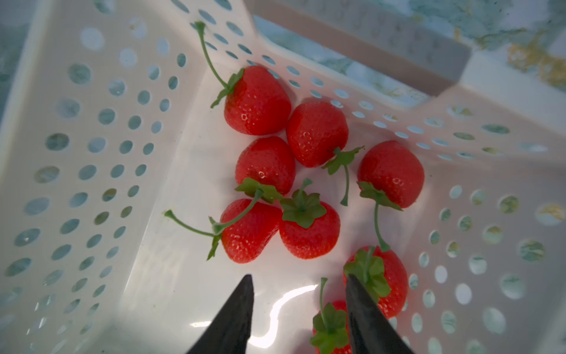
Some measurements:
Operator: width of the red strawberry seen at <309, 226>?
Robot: 0.036 m.
